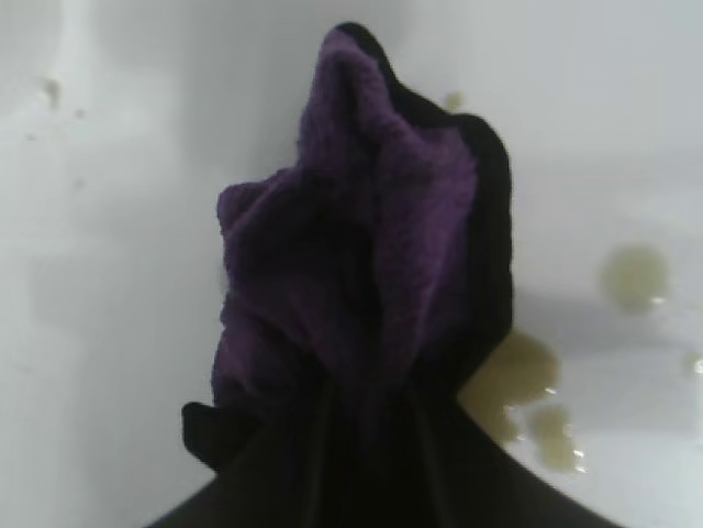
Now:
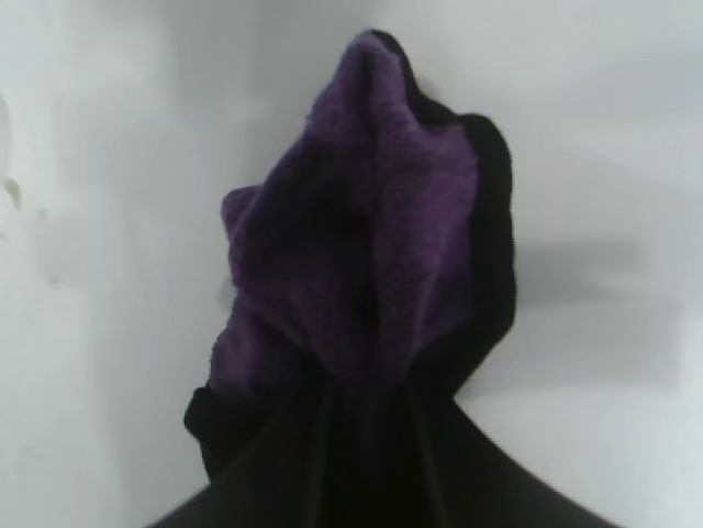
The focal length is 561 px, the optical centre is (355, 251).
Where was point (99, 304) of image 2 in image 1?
[111, 203]
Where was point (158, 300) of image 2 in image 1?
[178, 199]
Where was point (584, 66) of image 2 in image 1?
out of view
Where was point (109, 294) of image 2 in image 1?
[123, 192]
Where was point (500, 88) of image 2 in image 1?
out of view
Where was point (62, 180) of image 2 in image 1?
[82, 68]
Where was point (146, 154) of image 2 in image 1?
[177, 37]
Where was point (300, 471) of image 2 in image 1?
on the gripper
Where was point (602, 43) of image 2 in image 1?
out of view
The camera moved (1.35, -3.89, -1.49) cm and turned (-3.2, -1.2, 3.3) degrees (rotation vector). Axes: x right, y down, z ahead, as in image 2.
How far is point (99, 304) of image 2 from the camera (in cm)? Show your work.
Match in image 1: (111, 203)
Lens distortion: small
Without the rotation = (111, 203) rotated by (3.2, 1.2, -3.3) degrees = (120, 186)
Disparity in y = 186 - 304 = -118 px
Pixels from centre = 186 - 251 = -65 px
Depth = (focal length * move down - pixels from centre * move ahead) / disparity = (561 * (-3.89) - (-65) * (-1.49)) / (-118) = (-2182.29 - 96.85) / (-118) = -2279.14 / (-118) = 19.3 cm
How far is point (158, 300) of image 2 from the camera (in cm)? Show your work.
Match in image 1: (178, 199)
Lens distortion: small
Without the rotation = (178, 199) rotated by (3.2, 1.2, -3.3) degrees = (186, 178)
Disparity in y = 178 - 300 = -122 px
Pixels from centre = 178 - 251 = -73 px
Depth = (focal length * move down - pixels from centre * move ahead) / disparity = (561 * (-3.89) - (-73) * (-1.49)) / (-122) = (-2182.29 - 108.77) / (-122) = -2291.06 / (-122) = 18.8 cm
